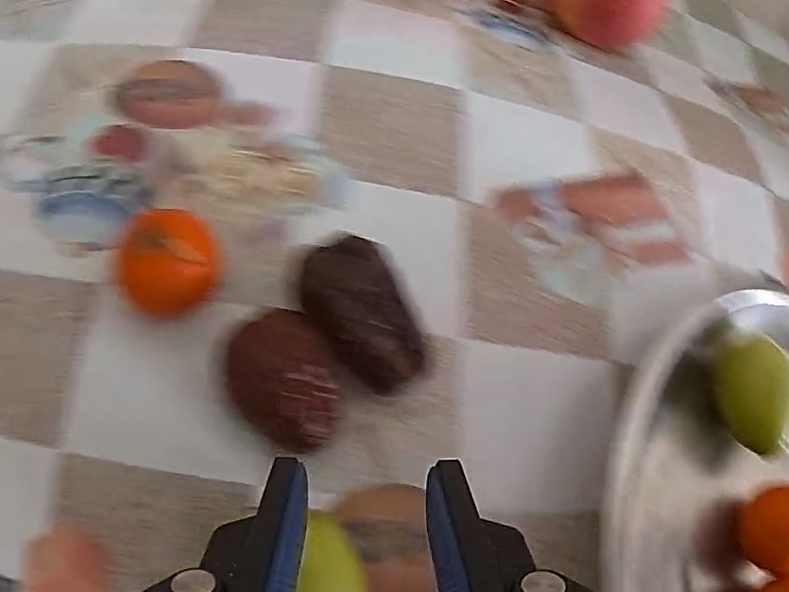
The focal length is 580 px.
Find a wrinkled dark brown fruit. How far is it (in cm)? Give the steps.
Pixel: (348, 285)
Opposite edges: (325, 245), (398, 387)
Apparent span = sqrt((398 - 325)^2 + (387 - 245)^2) = 160 px
Physical span: about 5.1 cm
Depth = focal length * physical span / apparent span = 580 * 5.1 / 160 = 18.5 cm
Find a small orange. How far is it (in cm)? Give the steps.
Pixel: (169, 251)
Opposite edges: (169, 209), (169, 316)
Apparent span = 316 - 209 = 107 px
Physical span: about 3.5 cm
Depth = focal length * physical span / apparent span = 580 * 3.5 / 107 = 19.0 cm
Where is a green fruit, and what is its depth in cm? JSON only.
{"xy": [757, 400], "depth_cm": 19.5}
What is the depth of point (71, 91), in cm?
22.4
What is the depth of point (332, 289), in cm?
17.7
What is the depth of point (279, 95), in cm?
24.0
